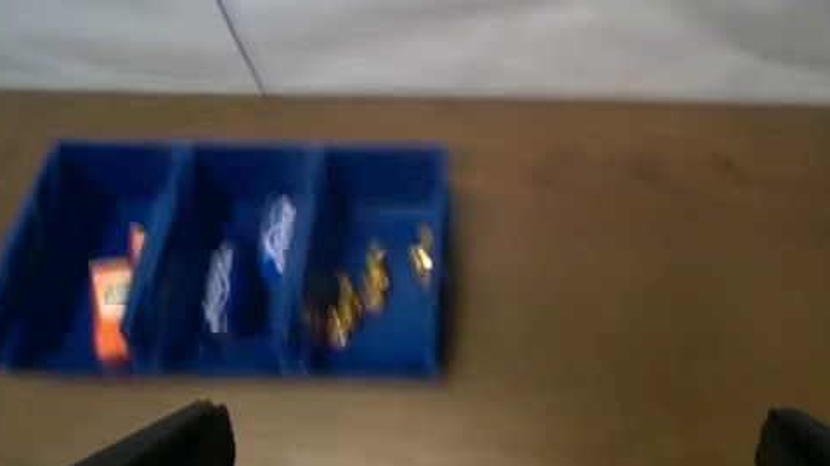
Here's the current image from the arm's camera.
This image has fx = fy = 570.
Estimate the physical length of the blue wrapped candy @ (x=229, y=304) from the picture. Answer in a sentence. I'd put the blue wrapped candy @ (x=229, y=304) at 0.069m.
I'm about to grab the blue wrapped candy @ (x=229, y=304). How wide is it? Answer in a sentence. I'd estimate 0.037m.
